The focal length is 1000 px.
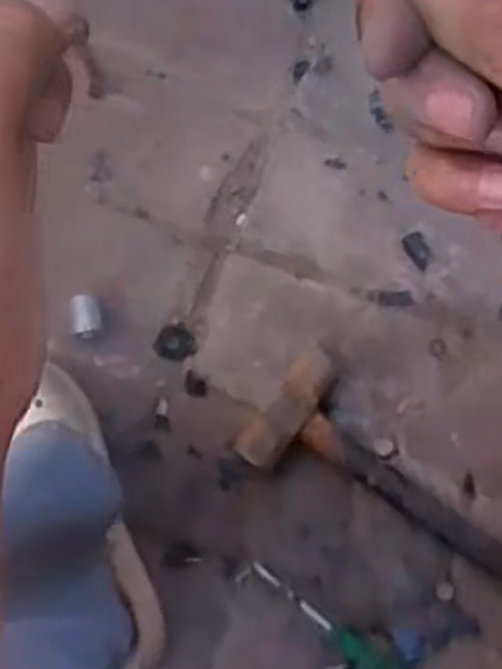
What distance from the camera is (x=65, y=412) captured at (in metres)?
0.77

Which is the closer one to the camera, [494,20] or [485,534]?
[494,20]

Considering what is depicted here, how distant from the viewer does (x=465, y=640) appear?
0.77m

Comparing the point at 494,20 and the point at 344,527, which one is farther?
the point at 344,527

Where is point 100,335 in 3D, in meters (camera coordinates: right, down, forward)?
(-0.117, 0.002, 0.820)

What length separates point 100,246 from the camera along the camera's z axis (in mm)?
834

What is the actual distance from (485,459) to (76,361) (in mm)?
333

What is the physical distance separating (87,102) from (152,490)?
33.0 centimetres

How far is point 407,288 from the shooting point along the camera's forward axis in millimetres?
818

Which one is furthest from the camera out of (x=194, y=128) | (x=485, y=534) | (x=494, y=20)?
(x=194, y=128)

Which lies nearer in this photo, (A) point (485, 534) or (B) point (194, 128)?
(A) point (485, 534)

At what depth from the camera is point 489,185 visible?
232 millimetres

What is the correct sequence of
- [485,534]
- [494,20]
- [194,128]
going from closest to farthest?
[494,20] < [485,534] < [194,128]

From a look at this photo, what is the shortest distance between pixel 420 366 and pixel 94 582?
0.33 m

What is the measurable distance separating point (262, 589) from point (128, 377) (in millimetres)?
198

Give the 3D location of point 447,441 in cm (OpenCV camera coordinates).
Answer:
(15.9, 8.7, 79.5)

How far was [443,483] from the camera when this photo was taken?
789 millimetres

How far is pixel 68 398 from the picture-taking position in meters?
0.79

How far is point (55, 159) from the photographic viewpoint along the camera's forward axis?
868 millimetres

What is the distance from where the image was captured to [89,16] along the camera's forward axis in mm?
892

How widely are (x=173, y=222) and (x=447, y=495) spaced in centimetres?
31.7

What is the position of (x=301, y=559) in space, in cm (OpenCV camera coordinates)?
(4.0, 17.8, 78.5)

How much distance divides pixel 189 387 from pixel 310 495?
0.428ft
